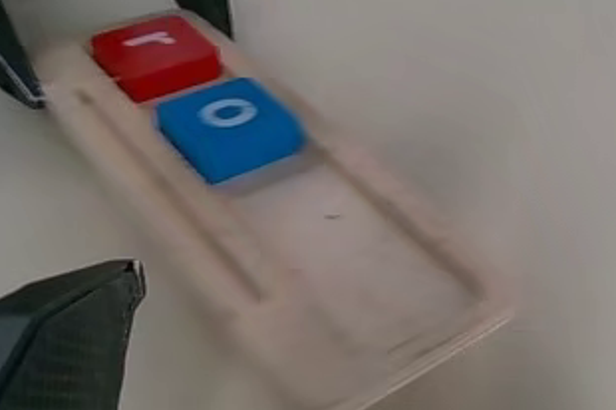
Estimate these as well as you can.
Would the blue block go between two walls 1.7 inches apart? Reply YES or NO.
YES

